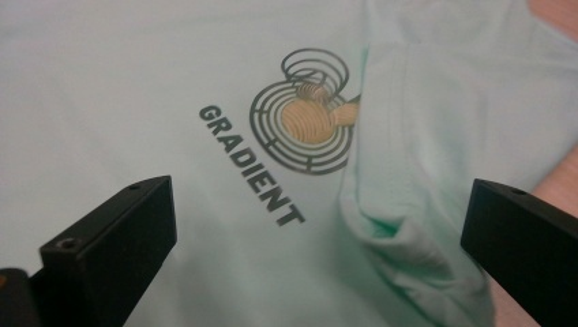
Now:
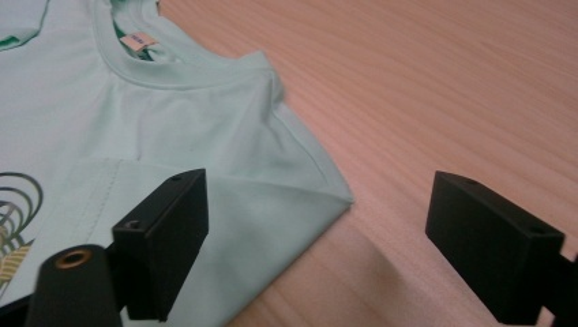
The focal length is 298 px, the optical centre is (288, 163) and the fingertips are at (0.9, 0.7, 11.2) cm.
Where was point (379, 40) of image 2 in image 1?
out of view
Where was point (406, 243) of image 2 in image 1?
out of view
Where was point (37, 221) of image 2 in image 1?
[351, 85]
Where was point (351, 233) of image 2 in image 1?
out of view
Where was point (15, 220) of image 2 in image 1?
[331, 84]
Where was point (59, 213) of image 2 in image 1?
[369, 79]
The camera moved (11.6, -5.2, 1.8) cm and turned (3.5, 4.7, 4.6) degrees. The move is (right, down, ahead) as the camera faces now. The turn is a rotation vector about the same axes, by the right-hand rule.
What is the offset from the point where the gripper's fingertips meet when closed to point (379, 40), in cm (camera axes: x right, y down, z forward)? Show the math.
Same point in image 1: out of view, so can't triangulate
Depth: about 19.1 cm
Right of the camera = (x - centre x) * depth / focal length = (379 - 288) * 19.1 / 298 = 5.8 cm
Down from the camera = (y - centre y) * depth / focal length = (40 - 163) * 19.1 / 298 = -7.9 cm
Offset = (right, down, depth) - fingertips = (5.8, -7.9, 19.1) - (0.9, 0.7, 11.2) = (4.9, -8.6, 7.9) cm
Would closing now pinch that exact spot? no
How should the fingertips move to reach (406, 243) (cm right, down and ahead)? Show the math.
Same point in image 1: out of view, so can't triangulate
Depth: about 11.9 cm
Right of the camera = (x - centre x) * depth / focal length = (406 - 288) * 11.9 / 298 = 4.7 cm
Down from the camera = (y - centre y) * depth / focal length = (243 - 163) * 11.9 / 298 = 3.2 cm
Offset = (right, down, depth) - fingertips = (4.7, 3.2, 11.9) - (0.9, 0.7, 11.2) = (3.8, 2.5, 0.7) cm
Would closing now pinch that exact spot? no
